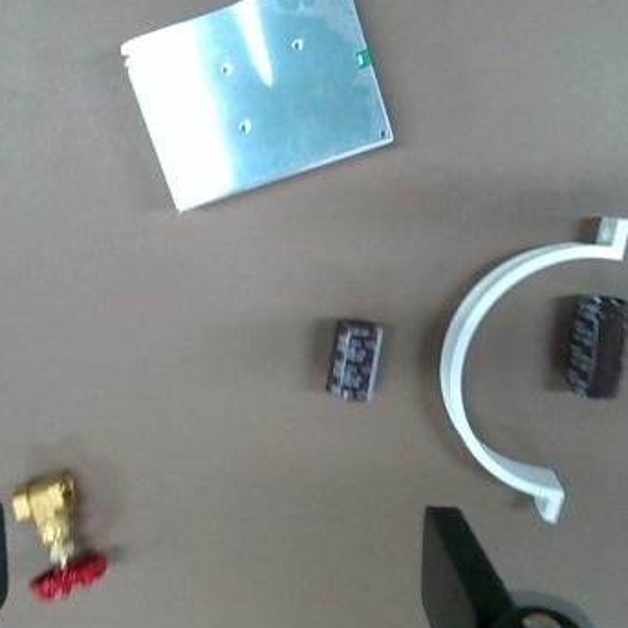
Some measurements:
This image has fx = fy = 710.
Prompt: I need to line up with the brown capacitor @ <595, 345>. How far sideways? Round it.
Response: Something like 0.22 meters to the right.

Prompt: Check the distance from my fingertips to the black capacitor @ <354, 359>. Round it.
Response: My estimate: 0.28 meters.

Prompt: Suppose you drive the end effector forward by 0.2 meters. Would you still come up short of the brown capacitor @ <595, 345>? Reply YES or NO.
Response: YES

